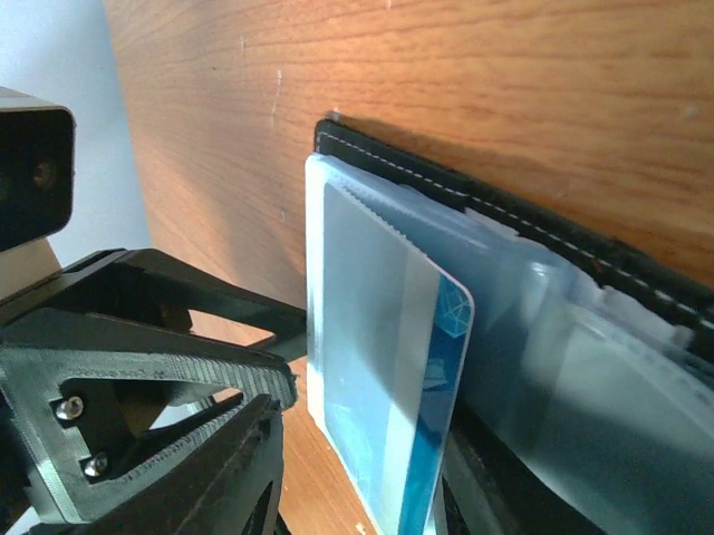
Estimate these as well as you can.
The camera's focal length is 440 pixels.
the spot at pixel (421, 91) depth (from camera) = 89 mm.
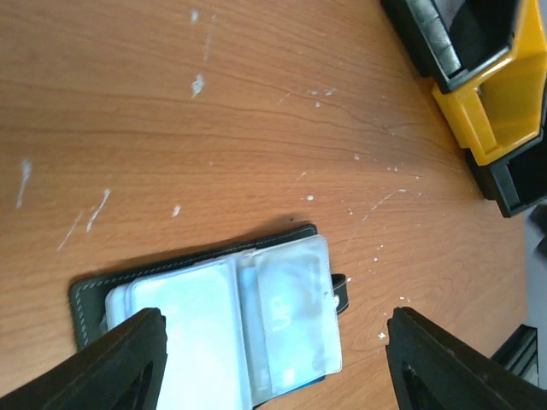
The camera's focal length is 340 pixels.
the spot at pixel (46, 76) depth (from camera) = 140 mm.
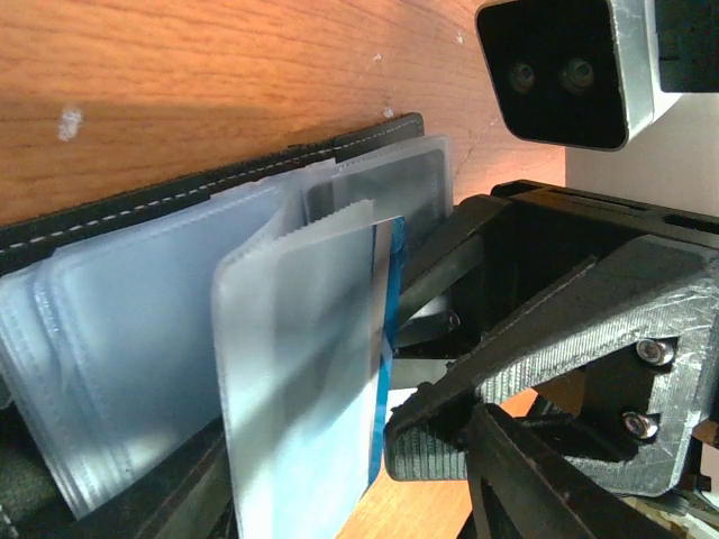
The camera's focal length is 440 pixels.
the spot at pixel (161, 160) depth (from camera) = 90 mm.
